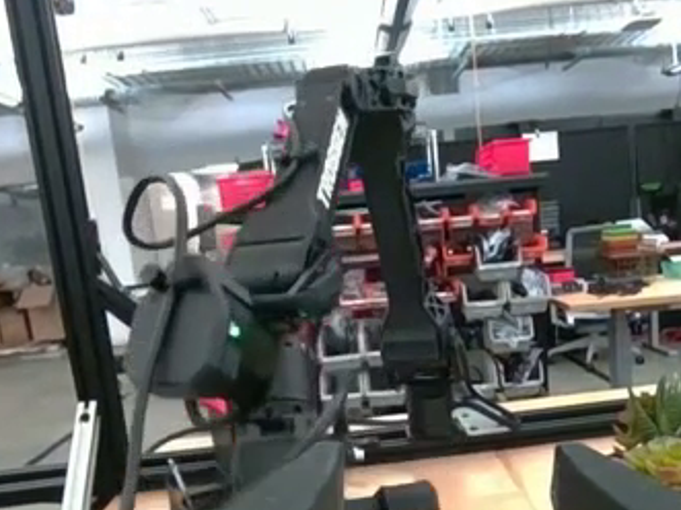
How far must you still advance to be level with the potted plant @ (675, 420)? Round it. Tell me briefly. 36 cm or so.
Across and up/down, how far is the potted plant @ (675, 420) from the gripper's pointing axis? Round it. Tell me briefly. It's 21 cm to the right and 17 cm down.
